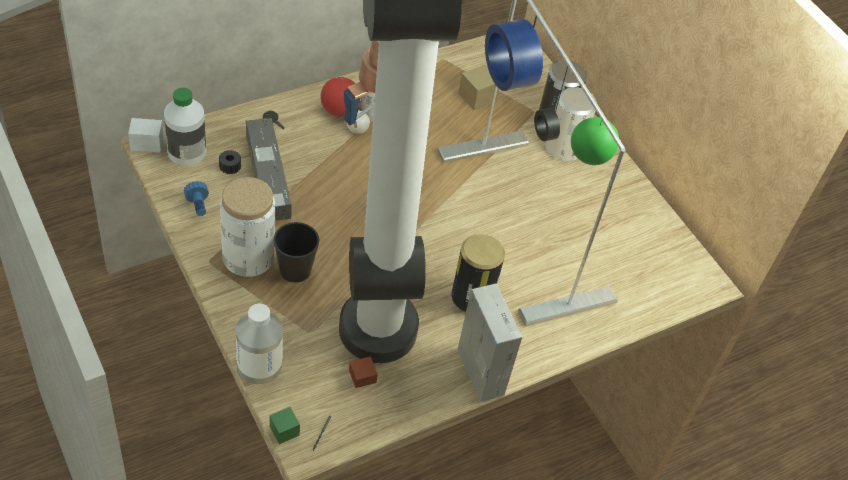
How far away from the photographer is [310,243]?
1.775 m

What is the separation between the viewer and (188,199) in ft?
6.075

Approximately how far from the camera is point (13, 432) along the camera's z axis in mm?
2320

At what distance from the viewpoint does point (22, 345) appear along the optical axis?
2.447 m

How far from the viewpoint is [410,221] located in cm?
152.8

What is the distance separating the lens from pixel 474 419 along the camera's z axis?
2.452 metres

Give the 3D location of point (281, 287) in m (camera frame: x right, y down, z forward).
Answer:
(-0.219, 0.073, 1.776)

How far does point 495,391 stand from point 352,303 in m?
0.251

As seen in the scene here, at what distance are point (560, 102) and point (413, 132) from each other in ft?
1.882

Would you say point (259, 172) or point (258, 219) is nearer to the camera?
point (258, 219)

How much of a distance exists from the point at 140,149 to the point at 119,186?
50.2cm

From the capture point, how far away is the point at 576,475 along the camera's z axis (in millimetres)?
2394

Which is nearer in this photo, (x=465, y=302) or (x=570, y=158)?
(x=465, y=302)

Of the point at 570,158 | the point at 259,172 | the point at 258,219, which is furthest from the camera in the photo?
the point at 570,158

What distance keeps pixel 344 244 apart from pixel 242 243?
0.193 m

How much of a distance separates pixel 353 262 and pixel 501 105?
2.007 ft

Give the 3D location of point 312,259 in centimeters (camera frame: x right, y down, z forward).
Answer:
(-16.9, 3.0, 175.0)

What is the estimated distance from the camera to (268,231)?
5.630ft

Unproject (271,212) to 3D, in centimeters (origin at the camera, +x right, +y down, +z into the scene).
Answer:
(-22.4, -4.0, 169.6)

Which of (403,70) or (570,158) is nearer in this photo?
(403,70)

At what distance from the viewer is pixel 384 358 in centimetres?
169.6

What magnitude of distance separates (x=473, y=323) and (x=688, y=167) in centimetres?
51.3

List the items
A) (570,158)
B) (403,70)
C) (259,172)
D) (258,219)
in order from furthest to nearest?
1. (570,158)
2. (259,172)
3. (258,219)
4. (403,70)
